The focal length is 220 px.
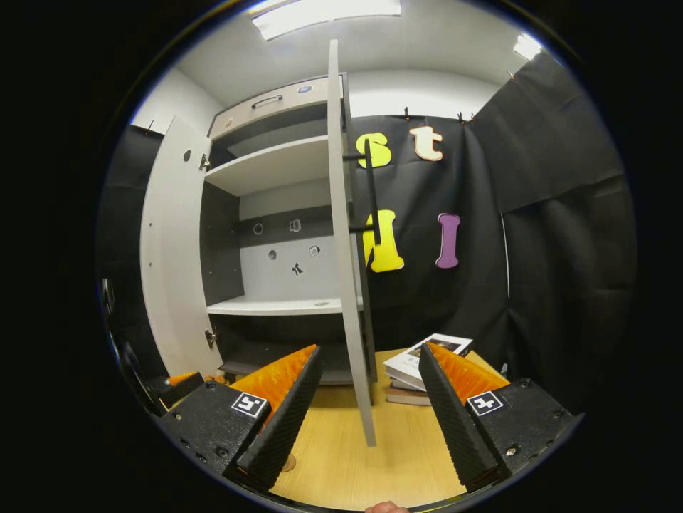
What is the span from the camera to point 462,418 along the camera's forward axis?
4.9 cm

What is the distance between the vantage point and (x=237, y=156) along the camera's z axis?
691mm

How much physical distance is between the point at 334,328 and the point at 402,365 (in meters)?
0.346

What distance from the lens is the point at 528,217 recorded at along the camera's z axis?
664mm

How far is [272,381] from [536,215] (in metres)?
1.070

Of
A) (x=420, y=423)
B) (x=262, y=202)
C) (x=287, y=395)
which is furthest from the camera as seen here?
(x=262, y=202)

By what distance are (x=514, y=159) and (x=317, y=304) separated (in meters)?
1.114

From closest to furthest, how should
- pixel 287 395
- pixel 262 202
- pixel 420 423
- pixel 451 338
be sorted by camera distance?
pixel 287 395
pixel 420 423
pixel 451 338
pixel 262 202

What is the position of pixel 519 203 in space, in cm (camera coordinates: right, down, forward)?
(81.4, -31.3, 70.1)

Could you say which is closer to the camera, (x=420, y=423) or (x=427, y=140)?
(x=420, y=423)

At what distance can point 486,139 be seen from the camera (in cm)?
77.8

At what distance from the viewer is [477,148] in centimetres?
83.7

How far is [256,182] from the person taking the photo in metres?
0.670

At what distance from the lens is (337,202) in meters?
0.215

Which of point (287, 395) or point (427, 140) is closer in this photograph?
point (287, 395)

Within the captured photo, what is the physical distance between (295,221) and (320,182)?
0.182 metres

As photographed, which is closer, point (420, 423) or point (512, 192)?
point (420, 423)

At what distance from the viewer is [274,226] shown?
0.761 metres

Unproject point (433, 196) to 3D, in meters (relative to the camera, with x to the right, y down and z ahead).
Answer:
(0.406, -0.318, 0.876)

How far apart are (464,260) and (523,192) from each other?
50.3 cm

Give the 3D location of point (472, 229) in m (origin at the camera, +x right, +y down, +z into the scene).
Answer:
(0.597, -0.154, 0.851)

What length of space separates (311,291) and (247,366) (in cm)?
37.7

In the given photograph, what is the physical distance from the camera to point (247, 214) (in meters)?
0.773
